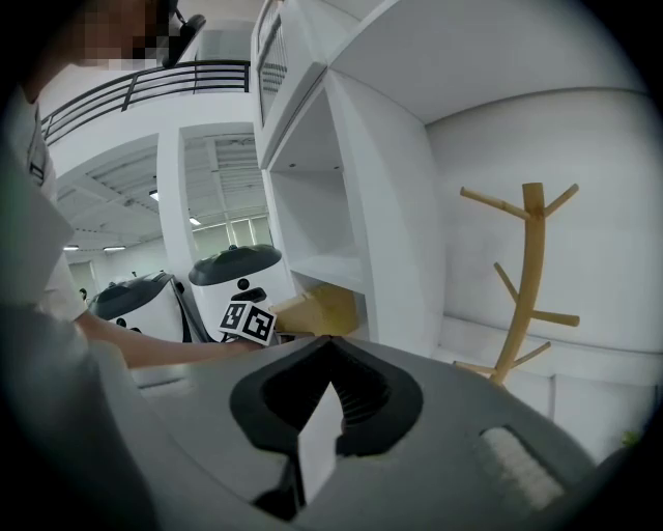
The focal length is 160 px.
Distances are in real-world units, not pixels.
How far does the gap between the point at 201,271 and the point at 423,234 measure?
0.82 metres

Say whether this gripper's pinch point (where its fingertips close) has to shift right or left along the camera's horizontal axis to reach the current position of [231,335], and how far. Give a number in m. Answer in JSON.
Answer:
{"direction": "left", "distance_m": 0.179}

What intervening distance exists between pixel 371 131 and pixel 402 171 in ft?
0.21

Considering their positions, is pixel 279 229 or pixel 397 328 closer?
pixel 397 328

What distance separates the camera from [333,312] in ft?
1.37

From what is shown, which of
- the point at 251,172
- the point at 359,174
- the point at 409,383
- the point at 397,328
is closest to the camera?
the point at 409,383

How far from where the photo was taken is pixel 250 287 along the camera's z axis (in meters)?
0.67

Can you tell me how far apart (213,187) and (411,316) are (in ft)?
11.83

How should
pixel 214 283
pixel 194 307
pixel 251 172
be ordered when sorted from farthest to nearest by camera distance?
pixel 251 172 → pixel 194 307 → pixel 214 283

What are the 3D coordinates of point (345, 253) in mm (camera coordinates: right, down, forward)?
(30, -20, 368)

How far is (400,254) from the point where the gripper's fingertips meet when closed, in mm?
130

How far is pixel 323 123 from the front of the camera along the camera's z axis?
19.3cm

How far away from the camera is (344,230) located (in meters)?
0.46

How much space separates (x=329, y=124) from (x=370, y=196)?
16.3 centimetres

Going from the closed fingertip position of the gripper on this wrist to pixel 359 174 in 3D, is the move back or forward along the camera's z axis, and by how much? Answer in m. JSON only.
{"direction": "forward", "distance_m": 0.030}

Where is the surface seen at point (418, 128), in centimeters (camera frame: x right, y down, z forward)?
(14.9, -23.5, 20.5)

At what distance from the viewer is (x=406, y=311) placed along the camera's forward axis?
0.20 metres

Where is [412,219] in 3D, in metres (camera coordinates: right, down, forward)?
(0.106, -0.056, 0.191)

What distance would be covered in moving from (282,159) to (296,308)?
331 mm

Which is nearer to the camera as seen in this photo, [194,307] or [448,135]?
[448,135]

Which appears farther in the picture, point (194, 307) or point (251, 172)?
point (251, 172)

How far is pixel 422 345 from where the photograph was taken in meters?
0.26

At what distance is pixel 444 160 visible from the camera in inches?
9.05

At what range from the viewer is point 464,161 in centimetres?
20.4

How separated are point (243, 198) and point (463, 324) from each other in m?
4.44

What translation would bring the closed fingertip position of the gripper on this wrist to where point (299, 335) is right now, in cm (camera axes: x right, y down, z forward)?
(-6.7, 11.3, 22.3)

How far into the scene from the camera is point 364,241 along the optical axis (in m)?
0.15
